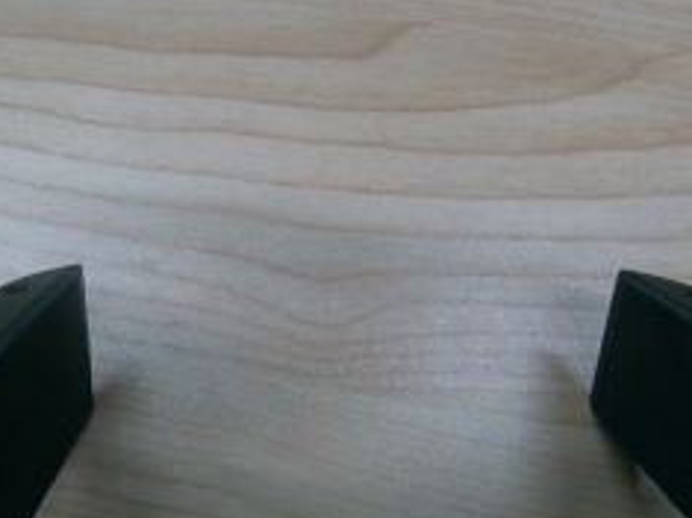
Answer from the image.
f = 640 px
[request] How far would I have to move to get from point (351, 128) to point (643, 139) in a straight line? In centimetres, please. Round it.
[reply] 6 cm
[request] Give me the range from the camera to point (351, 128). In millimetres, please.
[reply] 129 mm
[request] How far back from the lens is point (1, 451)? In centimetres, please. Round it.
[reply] 6 cm
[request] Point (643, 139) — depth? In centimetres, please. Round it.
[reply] 13 cm
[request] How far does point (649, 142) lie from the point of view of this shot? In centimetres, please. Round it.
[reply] 13 cm
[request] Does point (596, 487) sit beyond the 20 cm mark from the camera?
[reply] no
